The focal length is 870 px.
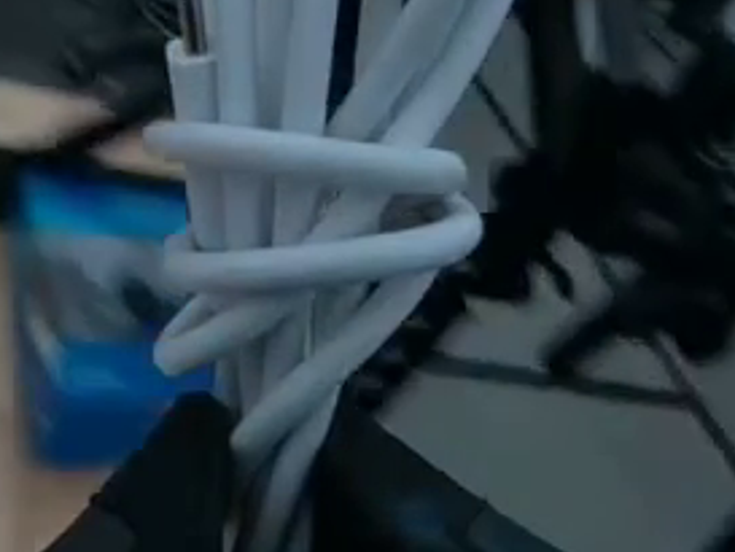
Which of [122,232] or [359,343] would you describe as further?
[122,232]

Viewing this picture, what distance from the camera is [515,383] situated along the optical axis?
2305mm

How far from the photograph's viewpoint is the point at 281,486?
94mm

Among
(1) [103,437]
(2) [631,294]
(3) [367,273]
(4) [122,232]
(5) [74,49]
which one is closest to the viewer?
(3) [367,273]

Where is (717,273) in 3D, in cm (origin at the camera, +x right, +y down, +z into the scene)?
(24.0, -0.1, 67.3)

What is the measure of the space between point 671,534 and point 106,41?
193.5 centimetres

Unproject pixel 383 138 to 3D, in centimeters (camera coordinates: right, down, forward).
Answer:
(0.1, -1.5, 9.5)

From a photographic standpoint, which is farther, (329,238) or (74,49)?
(74,49)

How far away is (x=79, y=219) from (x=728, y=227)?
0.450m

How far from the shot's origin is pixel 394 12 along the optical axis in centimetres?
10.0

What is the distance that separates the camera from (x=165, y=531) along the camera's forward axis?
0.068 meters

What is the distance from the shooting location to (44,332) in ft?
1.627

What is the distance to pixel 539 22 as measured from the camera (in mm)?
791

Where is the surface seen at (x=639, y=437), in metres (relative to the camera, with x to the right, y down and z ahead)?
(0.678, 0.416, 2.400)

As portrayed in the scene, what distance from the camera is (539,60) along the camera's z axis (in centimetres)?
78.8

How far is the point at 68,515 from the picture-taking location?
46.6cm

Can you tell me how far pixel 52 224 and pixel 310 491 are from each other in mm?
485

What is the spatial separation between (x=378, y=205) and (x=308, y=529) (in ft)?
0.116

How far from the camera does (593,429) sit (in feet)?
7.645

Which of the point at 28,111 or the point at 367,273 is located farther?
the point at 28,111

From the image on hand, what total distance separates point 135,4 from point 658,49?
7.343 ft

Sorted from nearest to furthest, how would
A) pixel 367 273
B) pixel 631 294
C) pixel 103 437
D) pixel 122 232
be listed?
pixel 367 273, pixel 103 437, pixel 122 232, pixel 631 294
